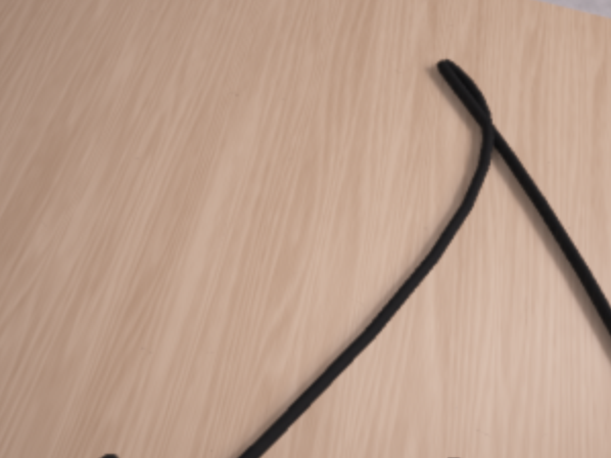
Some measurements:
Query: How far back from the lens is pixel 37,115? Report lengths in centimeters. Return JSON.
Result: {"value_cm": 27.1}
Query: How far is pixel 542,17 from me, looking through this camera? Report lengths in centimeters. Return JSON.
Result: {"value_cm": 37.4}
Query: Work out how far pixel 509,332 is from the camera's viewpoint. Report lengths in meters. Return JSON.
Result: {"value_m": 0.243}
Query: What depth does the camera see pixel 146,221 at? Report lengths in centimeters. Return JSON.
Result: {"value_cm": 24.6}
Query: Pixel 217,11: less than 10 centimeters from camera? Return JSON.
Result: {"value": false}
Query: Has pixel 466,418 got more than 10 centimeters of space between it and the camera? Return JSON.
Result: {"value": true}
